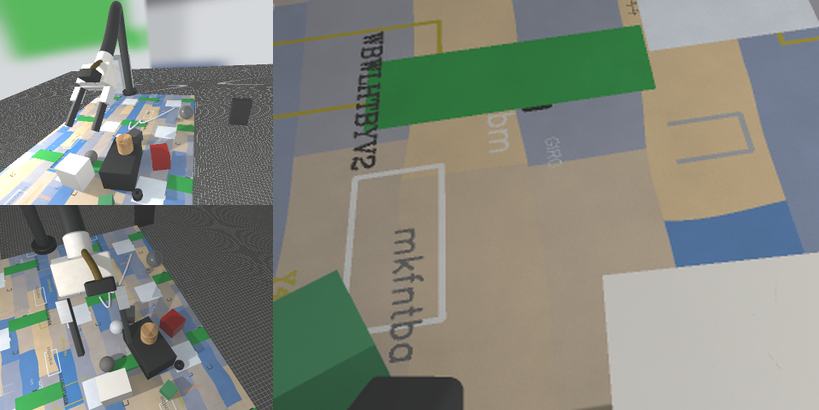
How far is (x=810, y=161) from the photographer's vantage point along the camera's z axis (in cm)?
32.2

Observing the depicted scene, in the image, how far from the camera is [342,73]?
0.39 metres

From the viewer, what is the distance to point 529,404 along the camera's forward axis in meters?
0.28

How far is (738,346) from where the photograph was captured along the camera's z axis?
0.21 meters

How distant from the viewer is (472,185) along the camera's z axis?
13.21 inches

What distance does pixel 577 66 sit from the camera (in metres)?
0.37

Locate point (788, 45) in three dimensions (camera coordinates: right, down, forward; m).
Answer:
(0.098, -0.064, 0.362)

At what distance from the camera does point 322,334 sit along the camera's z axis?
26.6cm

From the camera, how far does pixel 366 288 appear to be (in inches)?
12.31

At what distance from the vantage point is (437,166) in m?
0.34
